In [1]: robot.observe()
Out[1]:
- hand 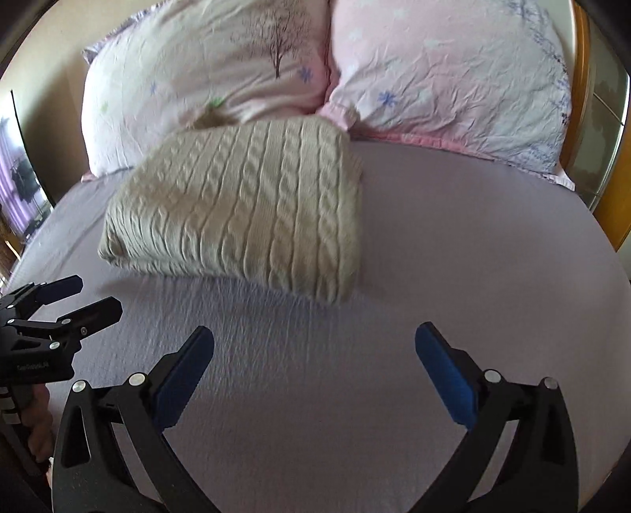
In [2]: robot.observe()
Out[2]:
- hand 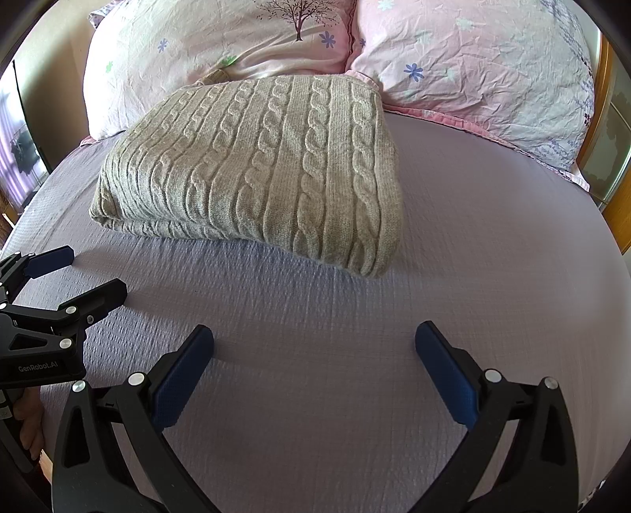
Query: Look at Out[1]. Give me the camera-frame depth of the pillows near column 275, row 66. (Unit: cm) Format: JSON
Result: {"estimate_cm": 25.1}
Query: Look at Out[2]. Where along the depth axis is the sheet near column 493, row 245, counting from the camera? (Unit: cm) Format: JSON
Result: {"estimate_cm": 13.8}
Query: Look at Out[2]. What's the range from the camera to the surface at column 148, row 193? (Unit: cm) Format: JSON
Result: {"estimate_cm": 10.7}
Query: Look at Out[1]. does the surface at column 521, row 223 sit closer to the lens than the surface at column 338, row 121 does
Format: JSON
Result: {"estimate": true}
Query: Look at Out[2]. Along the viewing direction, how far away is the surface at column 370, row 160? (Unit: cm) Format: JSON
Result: {"estimate_cm": 11.7}
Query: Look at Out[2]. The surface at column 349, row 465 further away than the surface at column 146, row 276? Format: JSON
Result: {"estimate": false}
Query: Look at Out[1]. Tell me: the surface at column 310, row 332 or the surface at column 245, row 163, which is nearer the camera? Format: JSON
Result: {"estimate": "surface at column 310, row 332"}
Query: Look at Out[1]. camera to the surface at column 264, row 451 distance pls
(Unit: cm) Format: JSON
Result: {"estimate_cm": 9.1}
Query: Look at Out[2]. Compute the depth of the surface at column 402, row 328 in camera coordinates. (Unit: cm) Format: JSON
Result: {"estimate_cm": 11.0}
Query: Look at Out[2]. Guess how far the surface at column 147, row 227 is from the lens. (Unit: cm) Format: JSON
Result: {"estimate_cm": 13.8}
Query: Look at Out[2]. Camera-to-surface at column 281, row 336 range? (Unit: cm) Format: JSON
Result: {"estimate_cm": 10.9}
